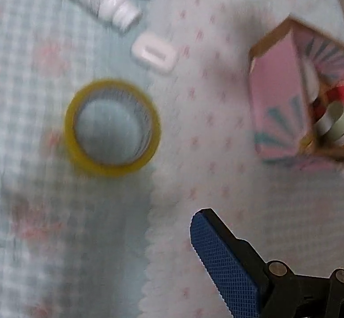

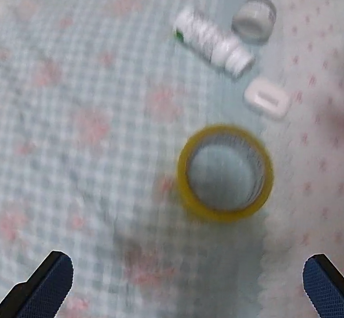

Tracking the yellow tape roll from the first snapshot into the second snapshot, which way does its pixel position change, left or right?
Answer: Right.
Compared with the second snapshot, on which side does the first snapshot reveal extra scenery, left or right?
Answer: Right.
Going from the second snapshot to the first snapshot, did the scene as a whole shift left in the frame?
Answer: Yes.
